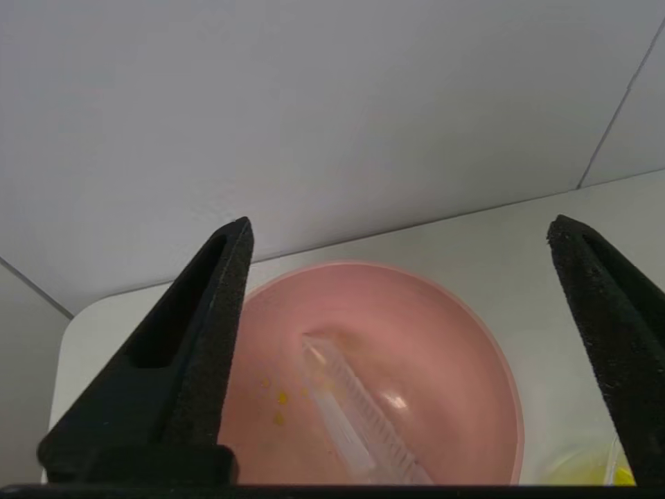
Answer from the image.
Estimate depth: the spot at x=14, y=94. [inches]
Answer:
Somewhere near 7.8 inches.
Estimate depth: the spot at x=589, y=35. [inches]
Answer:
Somewhere near 9.2 inches.
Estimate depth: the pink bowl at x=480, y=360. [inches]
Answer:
Somewhere near 8.3 inches.
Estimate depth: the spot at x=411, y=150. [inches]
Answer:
Somewhere near 10.9 inches.
